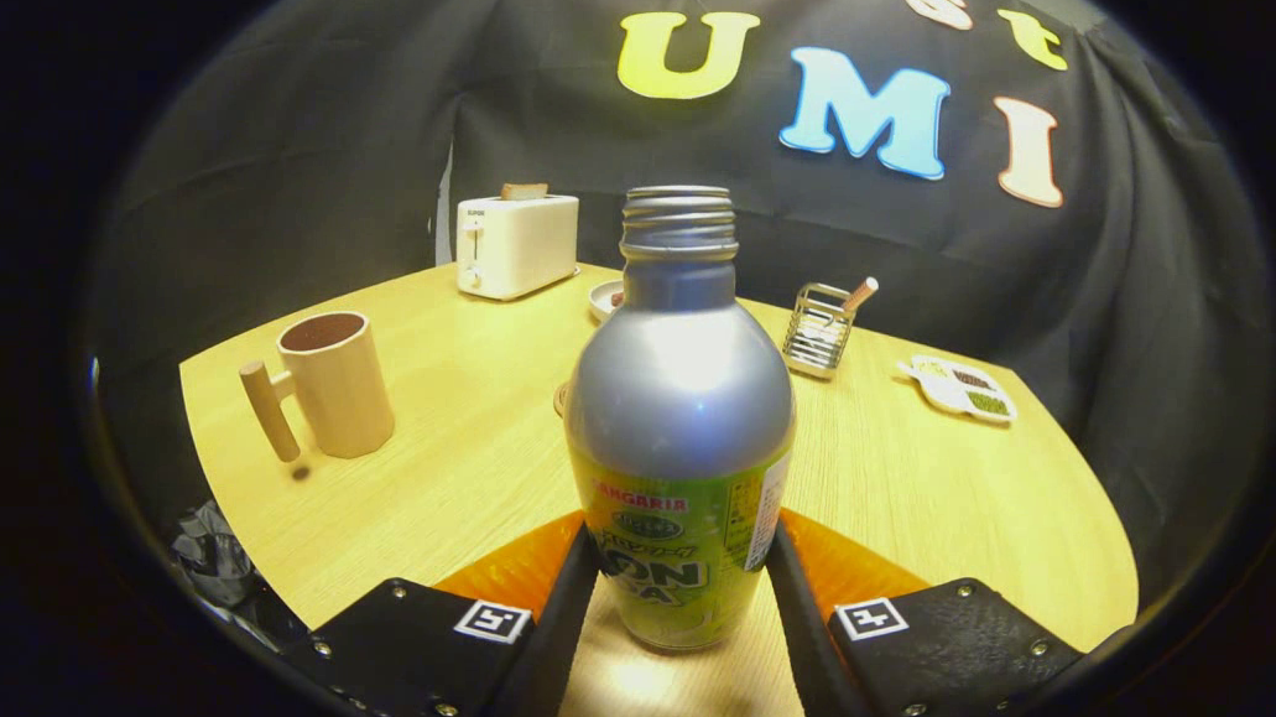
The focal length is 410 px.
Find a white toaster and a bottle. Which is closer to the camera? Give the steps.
White toaster: at (515, 244), depth ≈ 54.3 cm
Bottle: at (681, 436), depth ≈ 8.3 cm
Depths: 8.3 < 54.3
Closer: bottle
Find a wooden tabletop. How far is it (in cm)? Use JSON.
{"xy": [946, 510], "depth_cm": 25.2}
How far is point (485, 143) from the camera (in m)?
0.897
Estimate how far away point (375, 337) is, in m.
0.447
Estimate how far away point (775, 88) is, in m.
0.621
